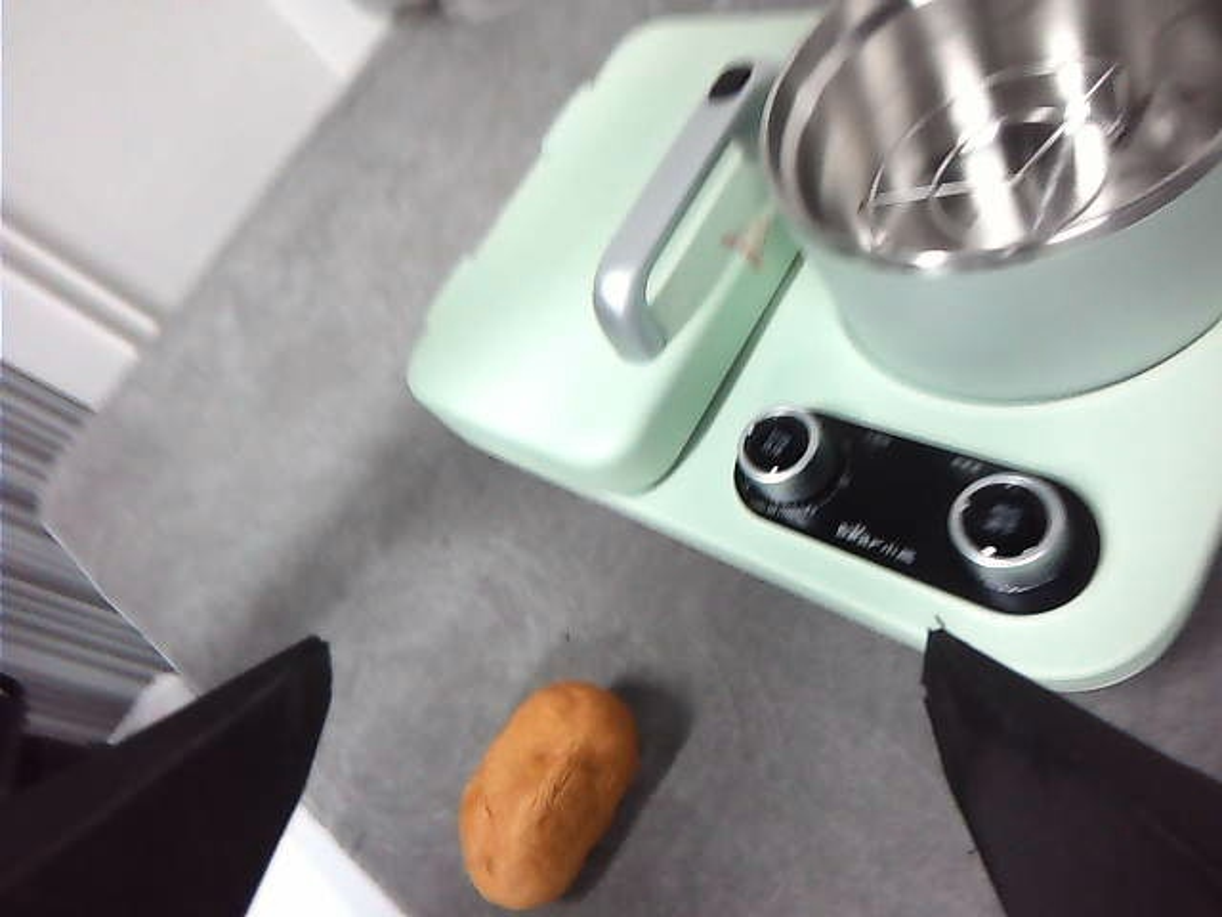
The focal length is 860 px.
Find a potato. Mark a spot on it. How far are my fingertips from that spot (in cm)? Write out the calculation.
Where the fingertips would meet: pixel (633, 662), depth ≈ 12.3 cm
Potato: pixel (541, 797), depth ≈ 33.4 cm
Forward = object depth - fingertip depth = 33.4 - 12.3 = 21.1 cm
Right of the fingertips ≈ -3.4 cm
Down from the fingertips ≈ 10.3 cm
Straight-line distance = √(forward² + right² + down²) = √(21.1² + (-3.4)² + 10.3²) = 23.7 cm
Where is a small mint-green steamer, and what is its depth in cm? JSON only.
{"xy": [520, 371], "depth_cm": 39.3}
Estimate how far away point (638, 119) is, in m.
0.436
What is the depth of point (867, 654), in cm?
34.7
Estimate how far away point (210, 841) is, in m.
0.094
